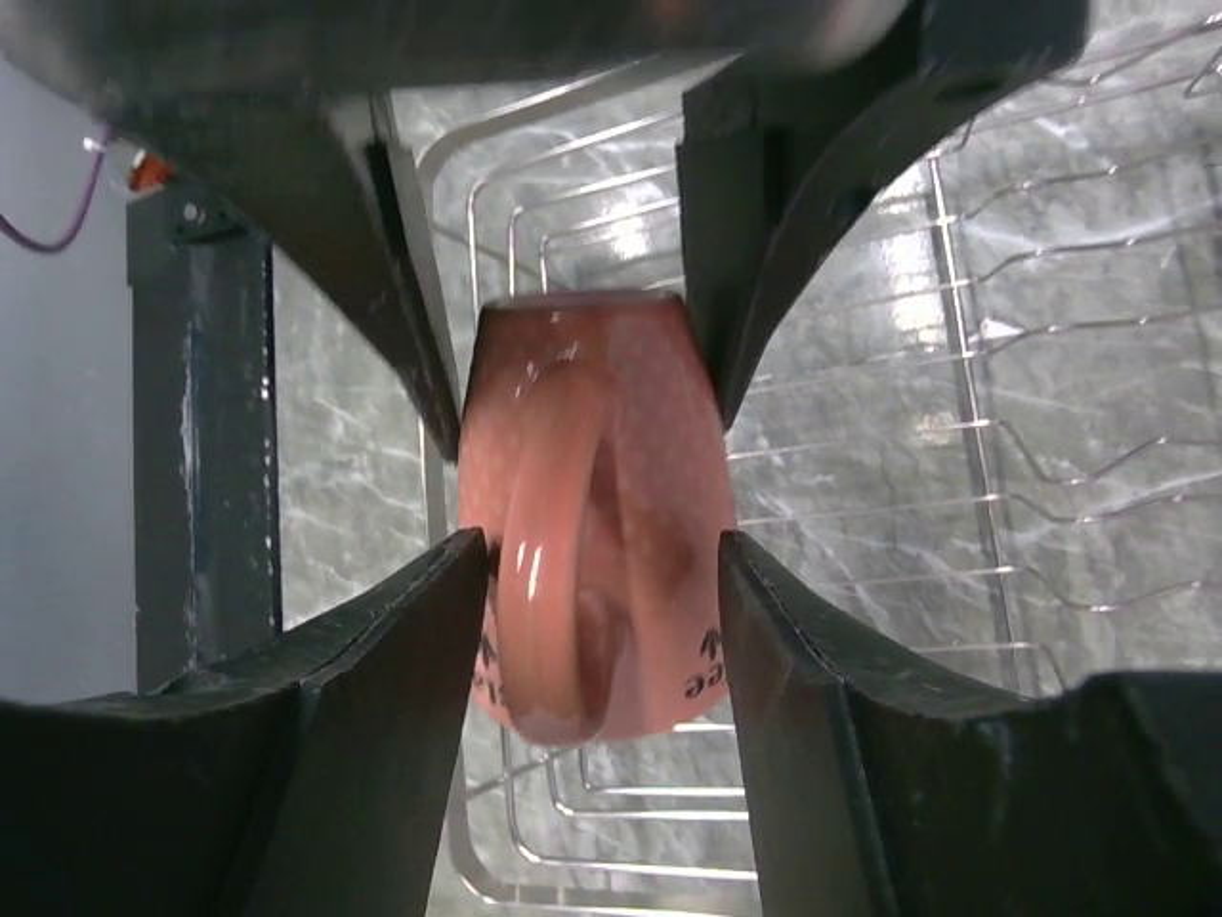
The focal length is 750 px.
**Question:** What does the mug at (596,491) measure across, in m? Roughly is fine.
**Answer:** 0.06 m

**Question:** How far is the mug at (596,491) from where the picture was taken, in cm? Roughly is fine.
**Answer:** 14 cm

